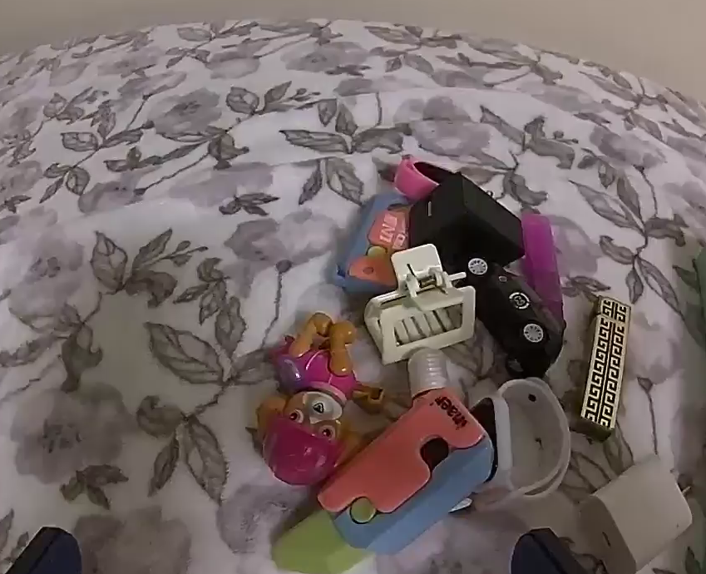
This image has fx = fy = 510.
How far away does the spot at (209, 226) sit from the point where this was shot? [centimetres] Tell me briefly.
Maybe 31.4cm.
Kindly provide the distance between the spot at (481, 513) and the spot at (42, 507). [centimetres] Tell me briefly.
Roughly 21.5cm in a straight line.
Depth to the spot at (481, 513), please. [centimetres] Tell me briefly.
Roughly 20.7cm from the viewpoint.
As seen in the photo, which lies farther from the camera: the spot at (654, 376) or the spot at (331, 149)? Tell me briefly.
My answer is the spot at (331, 149).
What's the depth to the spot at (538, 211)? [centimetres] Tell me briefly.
About 31.9cm.
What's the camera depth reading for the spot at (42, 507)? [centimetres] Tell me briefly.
The camera is 20.4cm from the spot at (42, 507).
